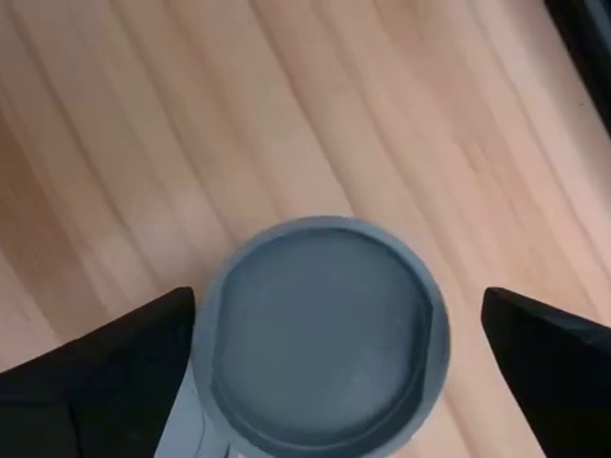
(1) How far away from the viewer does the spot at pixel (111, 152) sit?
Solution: Roughly 17.5 centimeters.
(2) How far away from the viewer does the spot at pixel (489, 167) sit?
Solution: Roughly 19.4 centimeters.
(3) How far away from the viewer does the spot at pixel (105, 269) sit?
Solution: Roughly 17.3 centimeters.
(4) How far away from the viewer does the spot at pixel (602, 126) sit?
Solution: Roughly 20.2 centimeters.
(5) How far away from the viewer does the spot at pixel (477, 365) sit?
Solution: Roughly 19.1 centimeters.
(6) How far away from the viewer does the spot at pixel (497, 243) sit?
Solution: Roughly 19.3 centimeters.
